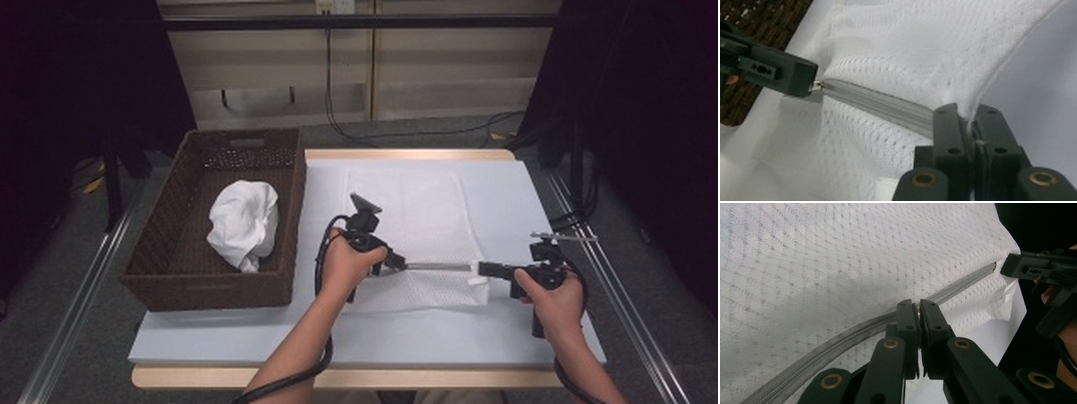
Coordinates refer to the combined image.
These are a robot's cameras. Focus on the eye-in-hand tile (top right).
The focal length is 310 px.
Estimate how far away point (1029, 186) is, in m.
0.067
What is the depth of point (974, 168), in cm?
8.5
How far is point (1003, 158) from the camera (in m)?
0.077
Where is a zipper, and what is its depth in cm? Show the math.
Location: (878, 103)
Edges: (872, 115), (881, 92)
Size in pixels = sqrt((881 - 872)**2 + (115 - 92)**2) = 25 px
Real size ~ 1.5 cm
Depth = focal length * real size / size in pixels = 310 * 1.5 / 25 = 18.6 cm
